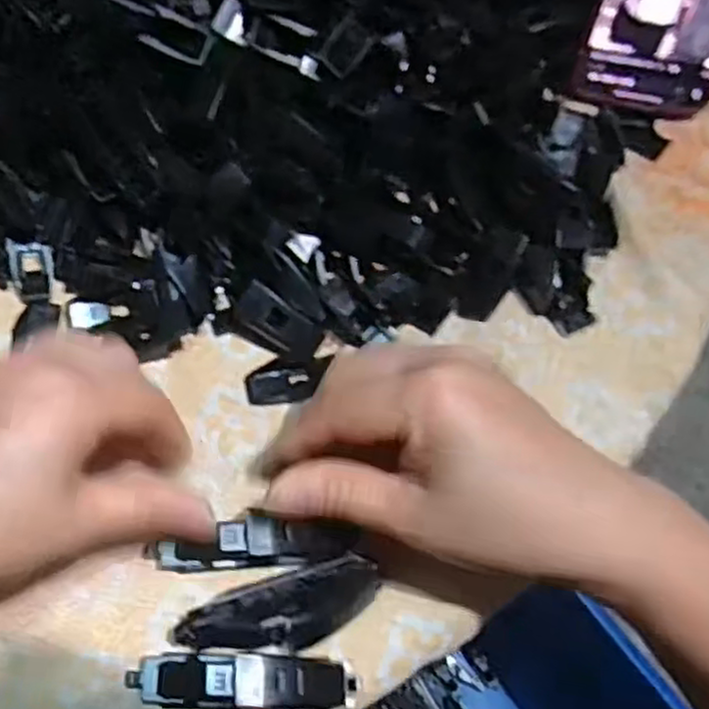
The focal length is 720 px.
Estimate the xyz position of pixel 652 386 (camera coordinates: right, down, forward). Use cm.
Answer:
(12.9, 1.8, 36.3)

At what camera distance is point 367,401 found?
0.831 feet

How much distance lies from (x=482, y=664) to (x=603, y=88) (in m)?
0.791

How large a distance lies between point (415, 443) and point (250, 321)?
114mm

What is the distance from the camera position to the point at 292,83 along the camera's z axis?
356 mm

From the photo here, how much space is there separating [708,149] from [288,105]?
0.236m

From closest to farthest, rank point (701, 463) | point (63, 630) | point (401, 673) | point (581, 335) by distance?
1. point (63, 630)
2. point (401, 673)
3. point (581, 335)
4. point (701, 463)

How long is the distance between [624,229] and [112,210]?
254mm

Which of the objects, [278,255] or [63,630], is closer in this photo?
[63,630]

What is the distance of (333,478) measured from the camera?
25.3cm

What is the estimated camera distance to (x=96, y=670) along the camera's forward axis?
0.800ft

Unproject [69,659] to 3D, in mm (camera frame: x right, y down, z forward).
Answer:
(-107, 114, 243)

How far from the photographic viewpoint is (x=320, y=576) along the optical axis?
267 mm

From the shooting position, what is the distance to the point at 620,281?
38.8 cm

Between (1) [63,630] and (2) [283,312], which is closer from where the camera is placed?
(1) [63,630]

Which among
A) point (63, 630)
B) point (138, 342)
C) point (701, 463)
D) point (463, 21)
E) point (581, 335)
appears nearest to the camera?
point (63, 630)

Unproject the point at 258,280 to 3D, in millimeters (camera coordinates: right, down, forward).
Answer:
(-46, -32, 324)

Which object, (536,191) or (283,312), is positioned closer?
(283,312)

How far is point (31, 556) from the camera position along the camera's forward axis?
0.665 ft

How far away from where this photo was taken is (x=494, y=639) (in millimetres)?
1015

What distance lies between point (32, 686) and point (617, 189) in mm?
368

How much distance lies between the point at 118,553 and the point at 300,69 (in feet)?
0.798

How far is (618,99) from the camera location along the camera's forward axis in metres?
0.443
